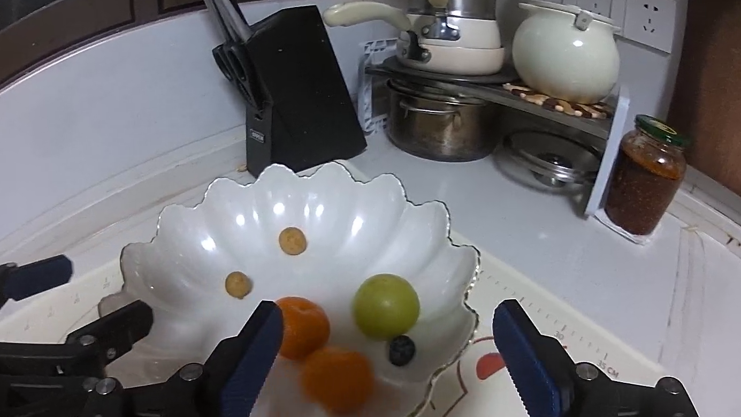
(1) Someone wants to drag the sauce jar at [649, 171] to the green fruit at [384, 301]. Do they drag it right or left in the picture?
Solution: left
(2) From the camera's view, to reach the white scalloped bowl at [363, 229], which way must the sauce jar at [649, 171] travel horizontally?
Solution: left
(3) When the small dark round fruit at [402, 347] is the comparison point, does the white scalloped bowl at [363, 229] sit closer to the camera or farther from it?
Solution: farther
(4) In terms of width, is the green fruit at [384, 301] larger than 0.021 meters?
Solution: yes
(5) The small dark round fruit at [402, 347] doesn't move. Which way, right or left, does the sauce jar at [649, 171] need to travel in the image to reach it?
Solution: left
